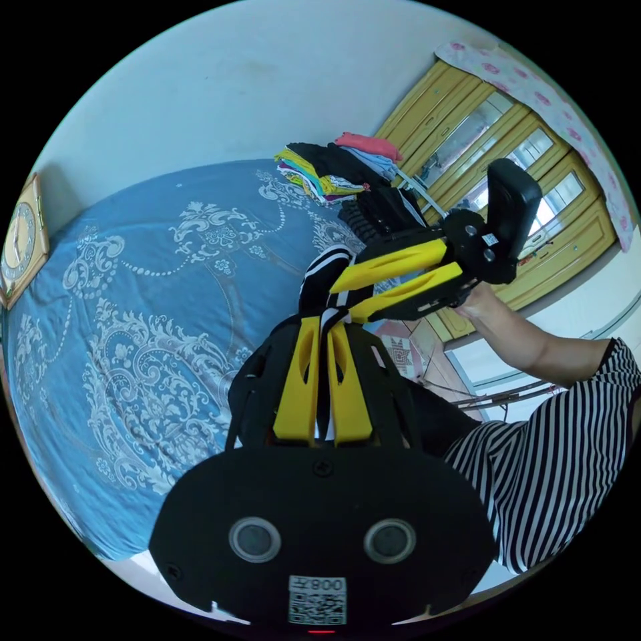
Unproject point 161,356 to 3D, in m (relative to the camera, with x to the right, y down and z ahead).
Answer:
(-0.348, 0.063, 0.308)

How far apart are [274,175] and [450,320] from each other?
1935mm

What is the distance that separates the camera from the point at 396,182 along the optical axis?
3.863 ft

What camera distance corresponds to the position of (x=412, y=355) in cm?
155.1

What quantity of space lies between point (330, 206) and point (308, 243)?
1.154 ft

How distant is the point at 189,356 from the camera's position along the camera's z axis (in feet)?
1.111

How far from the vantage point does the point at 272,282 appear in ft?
1.654

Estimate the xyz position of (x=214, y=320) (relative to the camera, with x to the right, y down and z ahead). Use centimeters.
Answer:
(-25.8, -1.6, 39.3)

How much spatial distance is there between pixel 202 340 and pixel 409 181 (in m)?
1.679

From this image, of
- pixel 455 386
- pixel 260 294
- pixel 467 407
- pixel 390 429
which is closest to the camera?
pixel 390 429

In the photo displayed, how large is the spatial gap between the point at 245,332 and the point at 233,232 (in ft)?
1.134

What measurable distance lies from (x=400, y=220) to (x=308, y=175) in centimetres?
46.8

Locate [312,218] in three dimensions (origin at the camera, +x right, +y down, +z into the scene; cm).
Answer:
(-5.0, -45.3, 70.8)

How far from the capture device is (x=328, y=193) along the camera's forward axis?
720mm

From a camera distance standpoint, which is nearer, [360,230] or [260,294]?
[260,294]

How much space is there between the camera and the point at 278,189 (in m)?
0.705

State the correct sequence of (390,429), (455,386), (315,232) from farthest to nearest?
1. (455,386)
2. (315,232)
3. (390,429)

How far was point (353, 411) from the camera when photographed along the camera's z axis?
0.227 ft

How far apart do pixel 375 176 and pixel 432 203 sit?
575mm

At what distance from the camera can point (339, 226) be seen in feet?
2.510

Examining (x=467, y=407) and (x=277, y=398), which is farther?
(x=467, y=407)

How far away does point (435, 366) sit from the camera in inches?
65.53

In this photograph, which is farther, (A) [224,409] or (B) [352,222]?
(B) [352,222]
